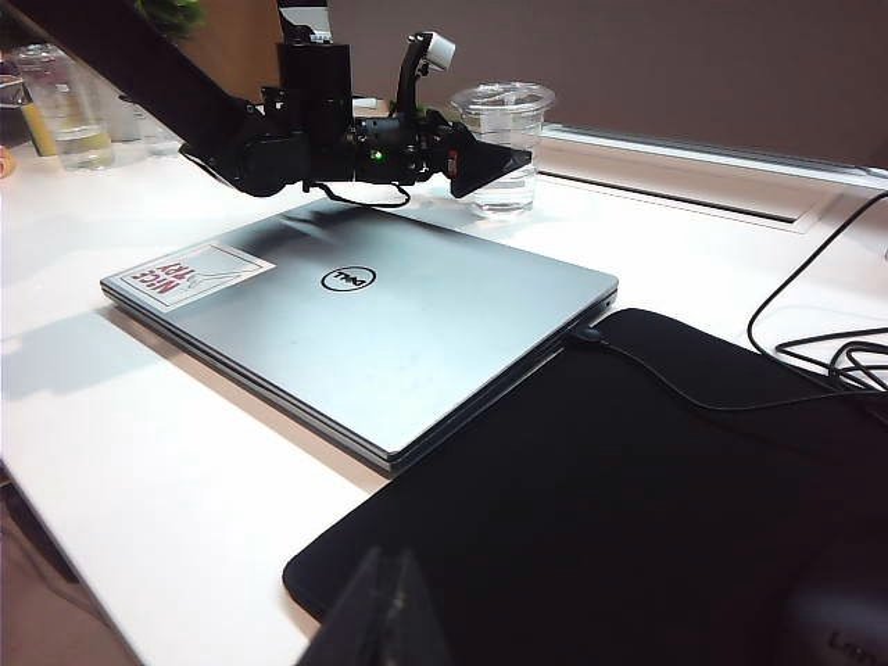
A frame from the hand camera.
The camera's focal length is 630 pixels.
How far does the laptop sit to either side of the jaws? Use mm. Reply in plain English. Relative to the jaws, the side-to-side position of the laptop is 45 millimeters to the left.
How far past the fingertips, in the pointing direction, is the laptop? Use mm. Reply in plain English. Projected onto the approach axis, the distance from the fingertips to the laptop comes to 287 millimeters.
